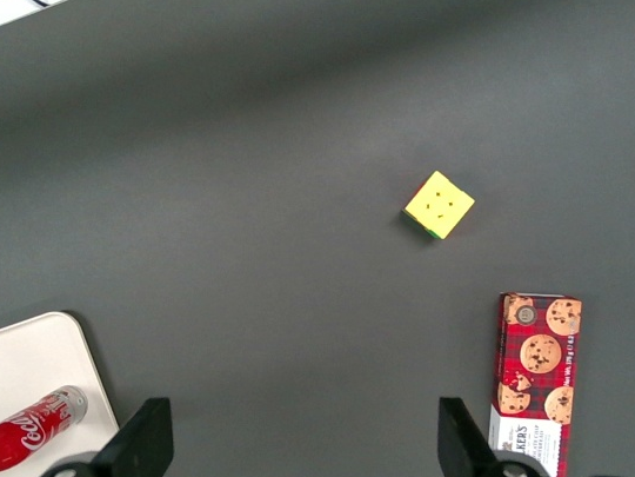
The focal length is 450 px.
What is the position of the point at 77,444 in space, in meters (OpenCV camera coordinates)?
(-0.332, 0.284, 0.621)

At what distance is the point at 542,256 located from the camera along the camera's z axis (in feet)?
1.826

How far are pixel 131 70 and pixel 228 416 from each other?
0.471m

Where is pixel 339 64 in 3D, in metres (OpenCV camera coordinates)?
(0.027, -0.217, 0.568)

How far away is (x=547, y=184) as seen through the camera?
1.813 feet

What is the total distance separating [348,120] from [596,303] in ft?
1.267

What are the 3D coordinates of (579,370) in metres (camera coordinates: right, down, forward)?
(0.332, 0.167, 0.559)

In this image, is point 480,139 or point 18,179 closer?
point 480,139

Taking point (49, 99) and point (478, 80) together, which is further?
point (49, 99)

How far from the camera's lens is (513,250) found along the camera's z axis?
0.560 meters

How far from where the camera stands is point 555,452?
0.525m

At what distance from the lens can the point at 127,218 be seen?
602 mm

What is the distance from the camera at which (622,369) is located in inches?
21.81

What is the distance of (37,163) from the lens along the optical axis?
60.9 centimetres

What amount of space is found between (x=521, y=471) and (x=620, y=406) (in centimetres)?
60.2

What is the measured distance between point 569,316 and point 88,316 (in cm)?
61.1

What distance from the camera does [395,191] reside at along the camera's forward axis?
1.868ft

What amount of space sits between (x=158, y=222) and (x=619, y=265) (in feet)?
1.929

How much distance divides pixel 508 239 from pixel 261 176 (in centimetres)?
32.1

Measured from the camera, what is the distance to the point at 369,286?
0.578 metres
